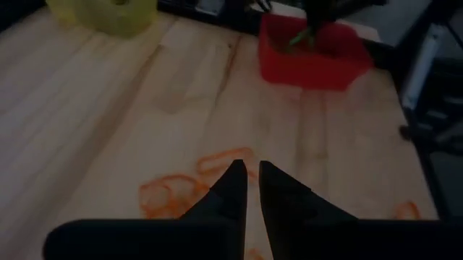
Operator: On which side should I place a label so it stays clear of the red basket @ x=327, y=68, left or right?
A. right
B. left
Robot: B
Operator: For someone facing the lens head-on, which arm, left or right, would have to reach across their body to touch the red basket @ x=327, y=68?
A. left
B. right
Robot: B
